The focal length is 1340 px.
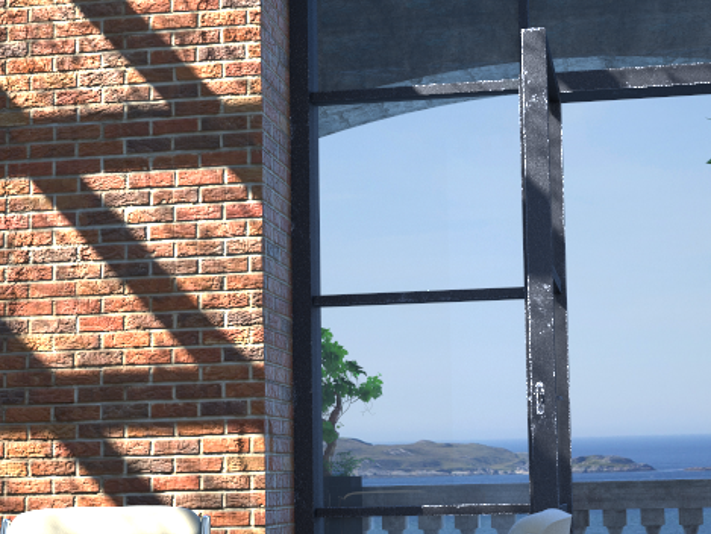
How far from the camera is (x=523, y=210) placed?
17.0ft

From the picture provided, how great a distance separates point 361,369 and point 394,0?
149cm

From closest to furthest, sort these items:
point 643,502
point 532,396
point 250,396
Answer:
1. point 532,396
2. point 250,396
3. point 643,502

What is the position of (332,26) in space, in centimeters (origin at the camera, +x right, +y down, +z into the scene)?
(-9, -97, 554)

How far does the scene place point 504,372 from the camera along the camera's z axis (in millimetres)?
5171

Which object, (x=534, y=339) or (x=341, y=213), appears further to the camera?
(x=341, y=213)

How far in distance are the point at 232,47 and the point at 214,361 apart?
1.17m

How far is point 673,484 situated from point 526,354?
3.48m

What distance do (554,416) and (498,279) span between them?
105cm

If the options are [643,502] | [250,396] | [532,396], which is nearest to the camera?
[532,396]

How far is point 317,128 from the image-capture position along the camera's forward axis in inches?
216

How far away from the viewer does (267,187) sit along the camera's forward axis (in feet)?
16.6

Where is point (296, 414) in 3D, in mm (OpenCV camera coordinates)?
(-229, 577, 5240)

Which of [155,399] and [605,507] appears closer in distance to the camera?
[155,399]

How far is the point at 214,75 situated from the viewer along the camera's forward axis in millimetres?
5098

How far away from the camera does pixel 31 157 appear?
520cm

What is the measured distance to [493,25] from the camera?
5.40 metres

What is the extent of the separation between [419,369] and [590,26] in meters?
1.51

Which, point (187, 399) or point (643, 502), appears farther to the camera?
point (643, 502)

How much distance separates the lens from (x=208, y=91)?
509 cm

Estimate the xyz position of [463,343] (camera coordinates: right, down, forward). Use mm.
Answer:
(421, 299, 5225)

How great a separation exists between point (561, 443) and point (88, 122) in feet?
7.05

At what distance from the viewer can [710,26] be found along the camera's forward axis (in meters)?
5.21
